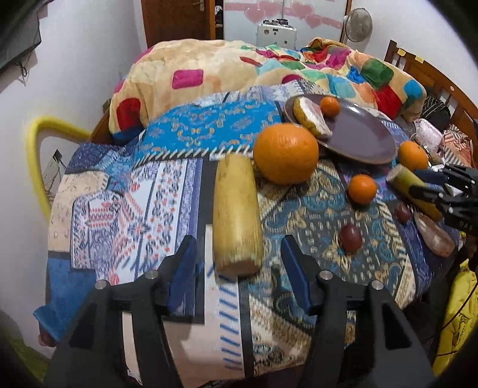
To grasp the large orange, the gripper must open about 6 centimeters.
Measured in 3D, the distance from the large orange at pixel (285, 154) to the patterned cloth at pixel (134, 194) is 16 centimeters.
The nearer to the camera, of the large orange and the patterned cloth, is the large orange.
